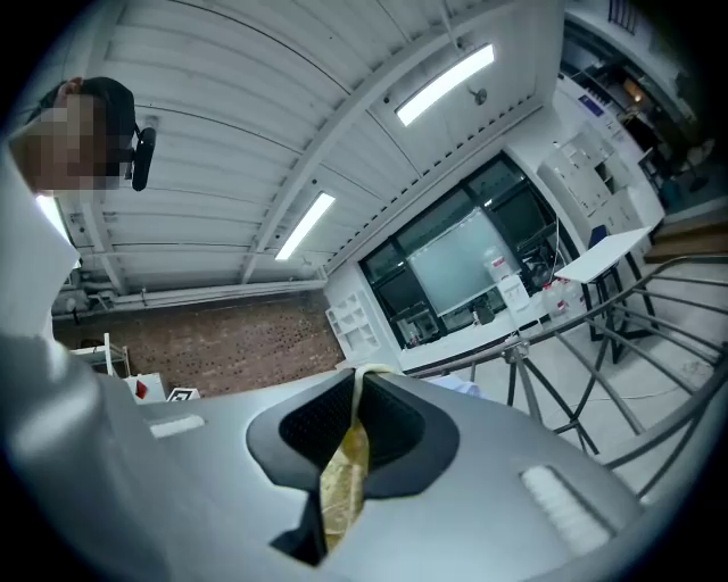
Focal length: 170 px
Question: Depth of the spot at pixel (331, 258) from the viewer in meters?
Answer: Around 3.80 m

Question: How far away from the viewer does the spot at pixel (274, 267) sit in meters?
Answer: Around 3.03 m

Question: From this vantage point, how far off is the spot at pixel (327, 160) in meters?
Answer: Around 1.60 m

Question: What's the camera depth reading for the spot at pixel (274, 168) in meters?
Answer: Around 1.41 m

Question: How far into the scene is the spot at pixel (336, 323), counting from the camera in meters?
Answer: Around 3.64 m

